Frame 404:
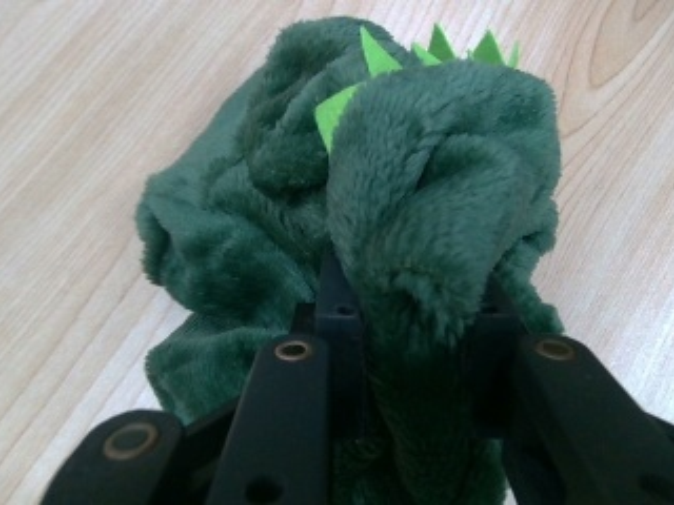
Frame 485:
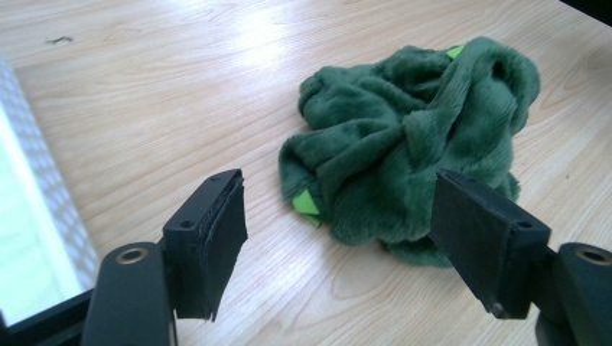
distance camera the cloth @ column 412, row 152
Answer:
146 mm
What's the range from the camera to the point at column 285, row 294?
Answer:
171 mm
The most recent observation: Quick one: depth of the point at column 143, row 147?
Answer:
214 mm
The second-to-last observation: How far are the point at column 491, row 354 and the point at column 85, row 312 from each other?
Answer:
168 mm
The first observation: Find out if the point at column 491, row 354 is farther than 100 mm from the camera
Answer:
nope
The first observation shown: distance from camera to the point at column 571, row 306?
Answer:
182 mm
